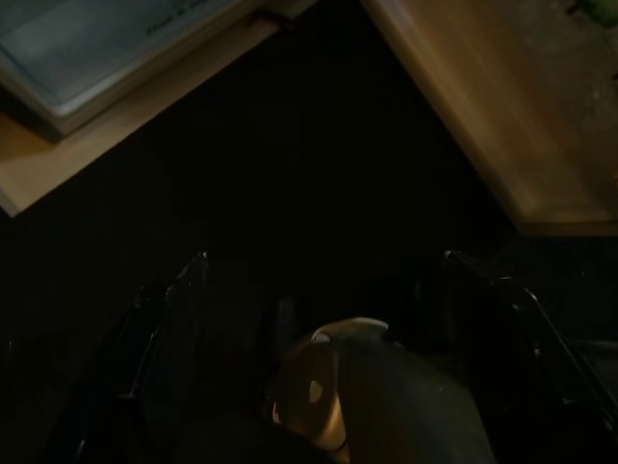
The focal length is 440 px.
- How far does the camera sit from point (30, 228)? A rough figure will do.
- roughly 0.58 m
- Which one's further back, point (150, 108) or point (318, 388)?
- point (150, 108)
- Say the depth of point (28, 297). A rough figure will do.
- roughly 0.59 m
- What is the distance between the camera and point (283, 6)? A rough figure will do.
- roughly 0.66 m
